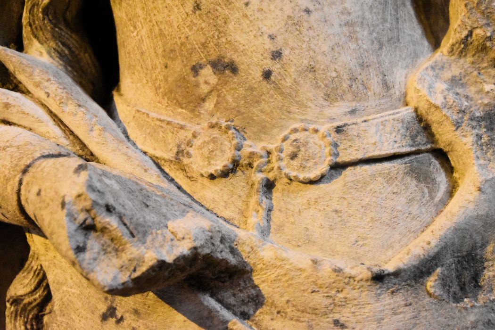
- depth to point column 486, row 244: 74 cm
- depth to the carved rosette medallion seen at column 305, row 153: 78 cm
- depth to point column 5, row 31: 93 cm
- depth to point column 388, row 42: 82 cm
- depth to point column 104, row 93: 96 cm
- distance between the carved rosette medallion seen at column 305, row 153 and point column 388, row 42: 16 cm
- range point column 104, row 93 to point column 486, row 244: 50 cm
